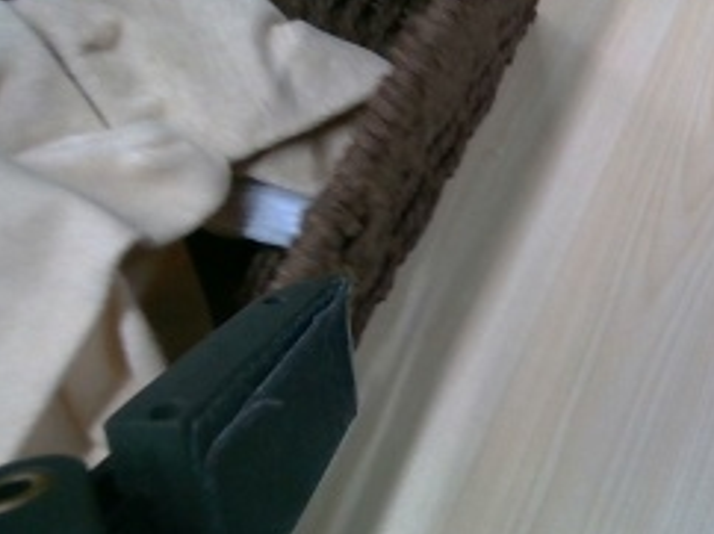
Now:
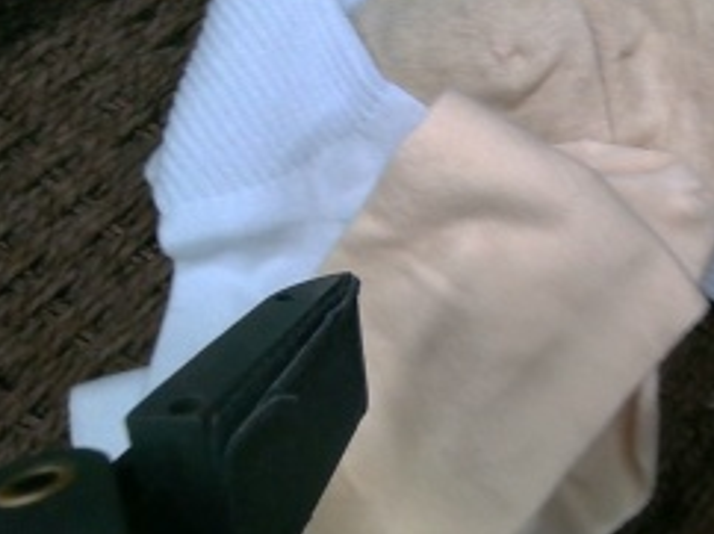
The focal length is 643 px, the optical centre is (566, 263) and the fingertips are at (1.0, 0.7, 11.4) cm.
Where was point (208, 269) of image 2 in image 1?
out of view
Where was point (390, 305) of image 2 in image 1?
out of view
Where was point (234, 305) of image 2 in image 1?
out of view
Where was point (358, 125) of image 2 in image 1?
out of view
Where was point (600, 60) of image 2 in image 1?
[61, 59]
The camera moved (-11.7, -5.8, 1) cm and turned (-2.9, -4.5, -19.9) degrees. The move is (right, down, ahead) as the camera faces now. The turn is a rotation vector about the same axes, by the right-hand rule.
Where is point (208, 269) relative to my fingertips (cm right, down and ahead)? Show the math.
Match in image 1: out of view, so can't triangulate
Estimated depth ≈ 17.6 cm
Right of the camera = (x - centre x) * depth / focal length = (208 - 566) * 17.6 / 643 = -9.8 cm
Down from the camera = (y - centre y) * depth / focal length = (269 - 263) * 17.6 / 643 = 0.2 cm
From the fingertips = (right, down, depth) - fingertips = (-9.8, 0.2, 17.6) - (1.0, 0.7, 11.4) = (-10.8, -0.5, 6.2) cm
Between the fingers? no
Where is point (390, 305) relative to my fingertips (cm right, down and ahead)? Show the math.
Match in image 1: out of view, so can't triangulate
Estimated depth ≈ 15.3 cm
Right of the camera = (x - centre x) * depth / focal length = (390 - 566) * 15.3 / 643 = -4.2 cm
Down from the camera = (y - centre y) * depth / focal length = (305 - 263) * 15.3 / 643 = 1.0 cm
From the fingertips = (right, down, depth) - fingertips = (-4.2, 1.0, 15.3) - (1.0, 0.7, 11.4) = (-5.2, 0.3, 3.9) cm
Between the fingers? no
